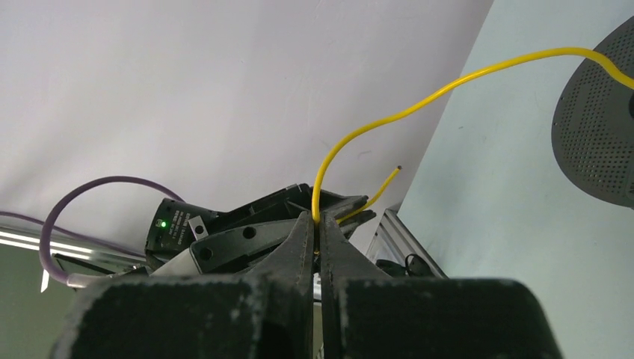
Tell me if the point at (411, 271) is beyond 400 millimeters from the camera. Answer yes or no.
Yes
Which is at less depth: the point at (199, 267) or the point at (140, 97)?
The point at (199, 267)
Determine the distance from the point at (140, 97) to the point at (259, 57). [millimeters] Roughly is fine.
273 millimeters
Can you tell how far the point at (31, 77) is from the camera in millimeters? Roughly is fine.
653 millimeters
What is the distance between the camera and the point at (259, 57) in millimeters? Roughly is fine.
687 millimeters
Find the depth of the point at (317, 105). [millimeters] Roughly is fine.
736 millimeters
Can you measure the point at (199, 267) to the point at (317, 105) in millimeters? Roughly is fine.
572 millimeters
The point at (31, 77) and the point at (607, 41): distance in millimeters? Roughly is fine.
948 millimeters
